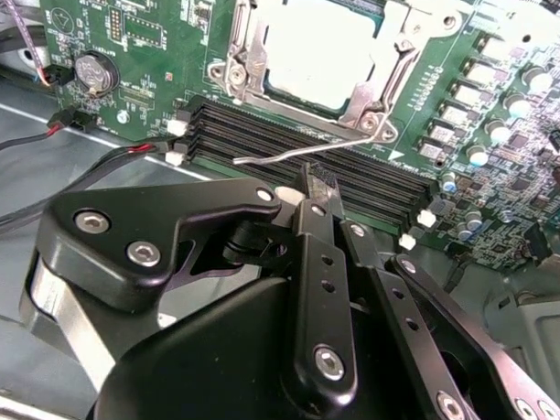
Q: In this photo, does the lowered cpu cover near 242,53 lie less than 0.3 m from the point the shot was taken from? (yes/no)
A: yes
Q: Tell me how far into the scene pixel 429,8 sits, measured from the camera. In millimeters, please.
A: 146 mm
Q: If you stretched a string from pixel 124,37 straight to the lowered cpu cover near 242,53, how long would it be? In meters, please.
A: 0.065 m
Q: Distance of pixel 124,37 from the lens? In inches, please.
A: 7.3 in
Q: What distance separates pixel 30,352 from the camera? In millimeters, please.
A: 133 mm
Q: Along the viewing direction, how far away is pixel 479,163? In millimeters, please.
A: 176 mm
